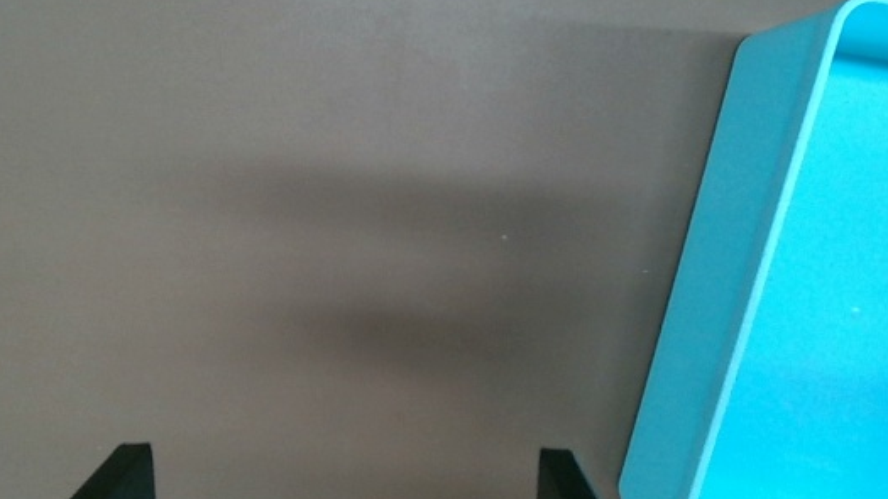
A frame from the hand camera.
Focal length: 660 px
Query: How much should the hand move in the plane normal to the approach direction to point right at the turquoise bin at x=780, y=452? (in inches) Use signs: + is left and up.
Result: [-10, -4]
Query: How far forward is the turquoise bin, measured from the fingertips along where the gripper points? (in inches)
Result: 9
